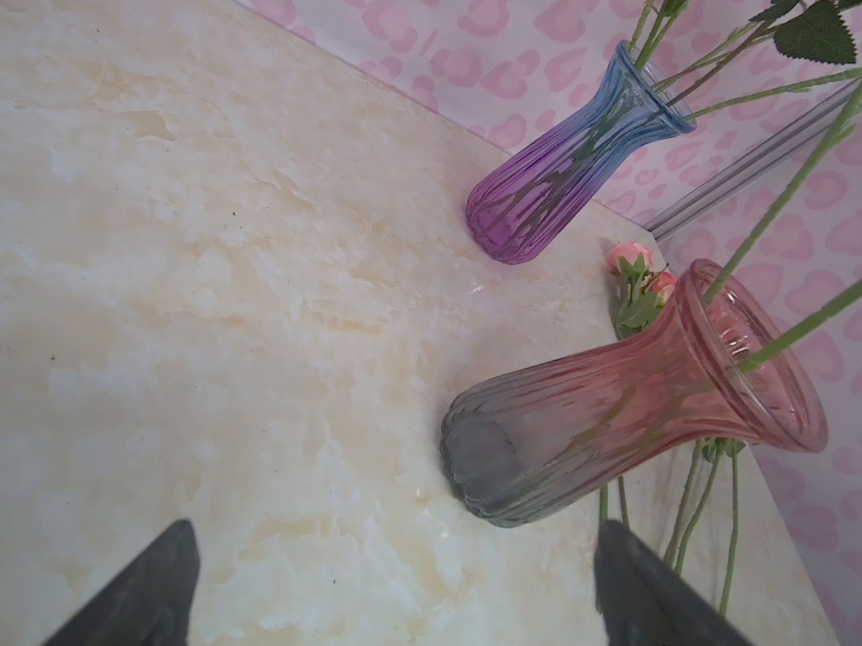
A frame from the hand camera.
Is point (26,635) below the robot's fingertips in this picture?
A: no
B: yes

B

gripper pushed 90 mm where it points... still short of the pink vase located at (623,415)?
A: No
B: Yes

B

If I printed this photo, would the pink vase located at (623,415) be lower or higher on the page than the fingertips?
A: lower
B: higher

B

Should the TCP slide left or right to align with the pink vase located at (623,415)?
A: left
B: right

B

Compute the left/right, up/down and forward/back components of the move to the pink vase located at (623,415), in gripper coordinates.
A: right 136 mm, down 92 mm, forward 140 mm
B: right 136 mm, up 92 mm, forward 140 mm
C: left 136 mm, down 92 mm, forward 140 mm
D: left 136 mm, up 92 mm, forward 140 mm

A

